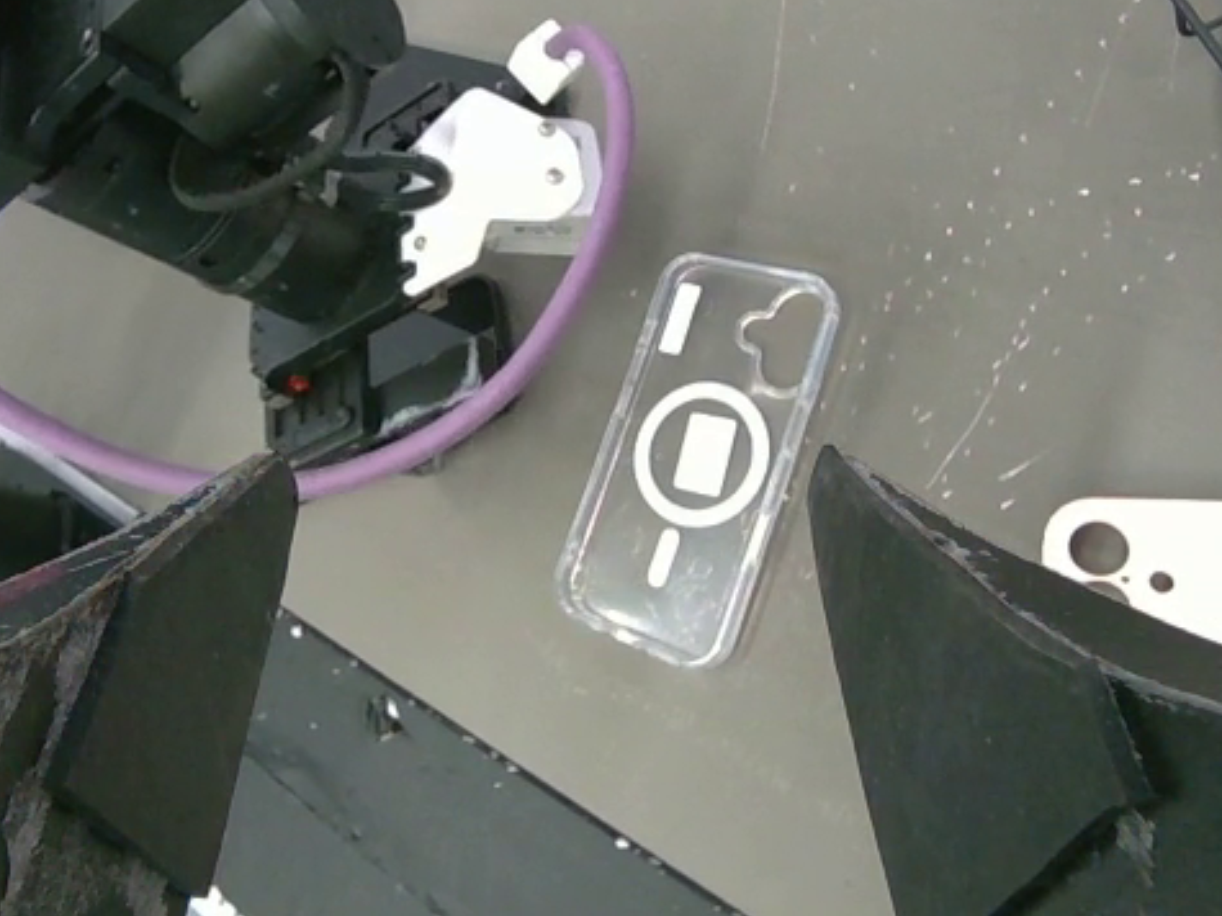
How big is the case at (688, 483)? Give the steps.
Actual size ≈ 15.4 cm
Edge pixels: (634, 644), (762, 267)
Size in pixels = √((762 - 634)² + (644 - 267)²) = 398 px
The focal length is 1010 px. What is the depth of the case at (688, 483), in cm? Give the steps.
Distance = focal length × actual size / size in pixels = 1010 × 15.4 / 398 = 39.1 cm
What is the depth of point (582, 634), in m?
0.391
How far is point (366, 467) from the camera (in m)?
0.365
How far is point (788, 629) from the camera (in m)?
0.352
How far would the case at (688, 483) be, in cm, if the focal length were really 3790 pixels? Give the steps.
Distance = focal length × actual size / size in pixels = 3790 × 15.4 / 398 = 146.6 cm
